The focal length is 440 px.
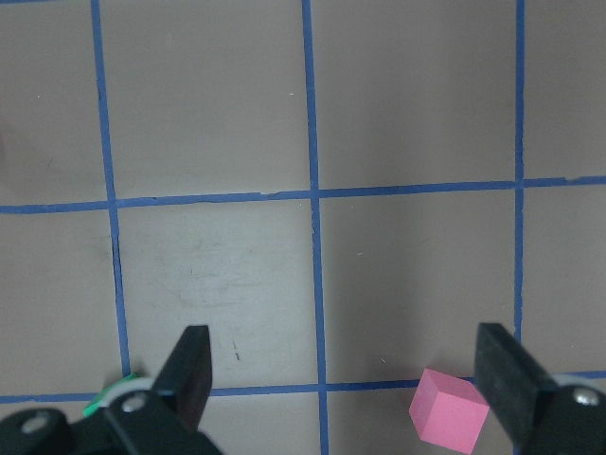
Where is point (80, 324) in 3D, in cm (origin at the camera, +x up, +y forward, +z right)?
(-11.9, 53.2, -27.7)

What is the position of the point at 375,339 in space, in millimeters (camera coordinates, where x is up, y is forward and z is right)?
(-137, 533, 78)

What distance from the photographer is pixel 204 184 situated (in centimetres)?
51.5

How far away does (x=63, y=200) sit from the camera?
1.695ft

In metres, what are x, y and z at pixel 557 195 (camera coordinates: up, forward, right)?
(0.035, 0.515, 0.287)

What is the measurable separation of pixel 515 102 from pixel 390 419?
1.324 ft

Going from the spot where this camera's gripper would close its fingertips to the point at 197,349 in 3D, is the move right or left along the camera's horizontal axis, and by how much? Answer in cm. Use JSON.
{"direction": "left", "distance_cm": 4.4}

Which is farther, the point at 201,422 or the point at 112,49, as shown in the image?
the point at 201,422

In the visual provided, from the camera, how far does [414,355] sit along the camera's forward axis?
1.755 feet

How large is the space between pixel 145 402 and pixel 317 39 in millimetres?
472

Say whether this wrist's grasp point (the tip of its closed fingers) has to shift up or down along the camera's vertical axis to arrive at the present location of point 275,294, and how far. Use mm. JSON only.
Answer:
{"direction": "down", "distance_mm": 43}

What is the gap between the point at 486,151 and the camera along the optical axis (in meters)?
0.510

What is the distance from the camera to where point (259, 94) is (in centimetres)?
50.4

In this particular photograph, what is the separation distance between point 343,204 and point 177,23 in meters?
0.276

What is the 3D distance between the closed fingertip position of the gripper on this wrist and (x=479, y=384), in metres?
0.048

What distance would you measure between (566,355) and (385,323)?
224mm

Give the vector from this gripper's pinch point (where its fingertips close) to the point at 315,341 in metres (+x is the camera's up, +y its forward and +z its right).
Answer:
(-0.101, 0.375, -0.005)

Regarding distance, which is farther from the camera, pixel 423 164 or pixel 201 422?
pixel 201 422

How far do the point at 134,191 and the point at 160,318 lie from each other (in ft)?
0.502

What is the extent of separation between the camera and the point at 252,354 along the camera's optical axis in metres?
0.536

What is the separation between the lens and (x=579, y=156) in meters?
0.510

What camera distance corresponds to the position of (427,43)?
49.8 cm

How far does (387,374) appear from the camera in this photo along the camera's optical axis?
0.538 meters

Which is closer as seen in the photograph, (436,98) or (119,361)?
(436,98)

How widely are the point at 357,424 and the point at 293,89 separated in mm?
408
